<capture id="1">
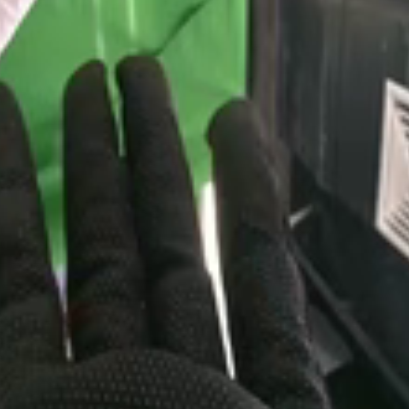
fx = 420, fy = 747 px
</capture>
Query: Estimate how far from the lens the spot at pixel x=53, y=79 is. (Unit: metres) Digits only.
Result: 1.21
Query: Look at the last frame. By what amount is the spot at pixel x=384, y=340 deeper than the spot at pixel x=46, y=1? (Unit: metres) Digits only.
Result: 1.20
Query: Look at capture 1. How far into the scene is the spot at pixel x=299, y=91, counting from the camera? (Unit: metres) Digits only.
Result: 2.30
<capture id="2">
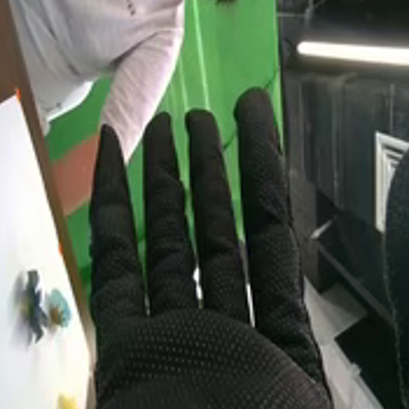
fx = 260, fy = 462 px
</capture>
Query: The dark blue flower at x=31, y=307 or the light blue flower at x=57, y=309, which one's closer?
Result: dark blue flower
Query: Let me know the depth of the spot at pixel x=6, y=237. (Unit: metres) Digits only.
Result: 0.29
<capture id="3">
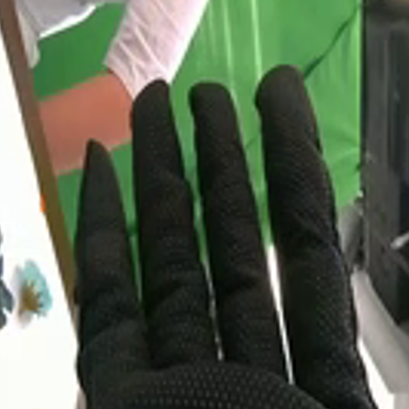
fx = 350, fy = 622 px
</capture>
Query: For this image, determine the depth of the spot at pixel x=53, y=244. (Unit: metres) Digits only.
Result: 0.43
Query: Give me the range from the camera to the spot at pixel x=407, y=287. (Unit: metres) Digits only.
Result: 2.69
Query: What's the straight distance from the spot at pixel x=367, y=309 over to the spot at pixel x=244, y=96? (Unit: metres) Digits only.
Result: 2.27
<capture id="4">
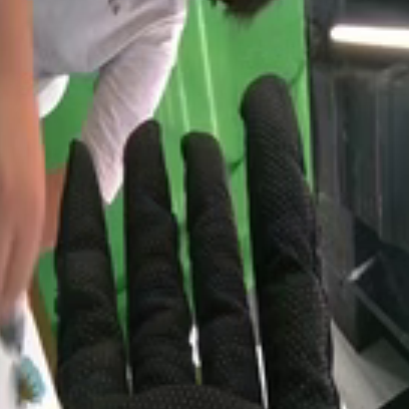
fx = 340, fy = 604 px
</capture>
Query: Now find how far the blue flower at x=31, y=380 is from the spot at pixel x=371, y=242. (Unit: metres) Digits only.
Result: 2.62
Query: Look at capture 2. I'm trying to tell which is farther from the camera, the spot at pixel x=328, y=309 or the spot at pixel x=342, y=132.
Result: spot at pixel x=328, y=309
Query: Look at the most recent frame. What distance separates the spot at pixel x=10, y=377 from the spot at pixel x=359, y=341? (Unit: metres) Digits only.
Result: 3.00
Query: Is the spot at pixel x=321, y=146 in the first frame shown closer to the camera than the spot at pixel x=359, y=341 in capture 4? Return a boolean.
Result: True
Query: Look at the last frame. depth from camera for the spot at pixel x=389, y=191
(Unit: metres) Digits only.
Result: 2.00
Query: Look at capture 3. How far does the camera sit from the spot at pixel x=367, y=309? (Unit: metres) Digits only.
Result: 2.98
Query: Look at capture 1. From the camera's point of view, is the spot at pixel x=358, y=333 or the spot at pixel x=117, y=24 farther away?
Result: spot at pixel x=358, y=333
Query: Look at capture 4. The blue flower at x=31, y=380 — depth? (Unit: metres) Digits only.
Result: 0.36
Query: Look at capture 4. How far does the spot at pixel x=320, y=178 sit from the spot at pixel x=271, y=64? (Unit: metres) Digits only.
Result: 1.37
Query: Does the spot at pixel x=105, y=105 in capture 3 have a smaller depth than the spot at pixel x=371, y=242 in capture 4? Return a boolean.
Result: True
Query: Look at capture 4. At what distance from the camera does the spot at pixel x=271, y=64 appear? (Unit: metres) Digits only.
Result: 1.33
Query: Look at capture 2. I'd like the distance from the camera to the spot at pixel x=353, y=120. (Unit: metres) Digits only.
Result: 1.85
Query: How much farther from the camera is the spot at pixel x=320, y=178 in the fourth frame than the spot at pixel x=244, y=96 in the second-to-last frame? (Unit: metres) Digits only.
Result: 1.27
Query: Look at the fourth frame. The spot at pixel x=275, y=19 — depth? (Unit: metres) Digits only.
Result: 1.30
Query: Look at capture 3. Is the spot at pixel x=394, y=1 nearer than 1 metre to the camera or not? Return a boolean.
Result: False
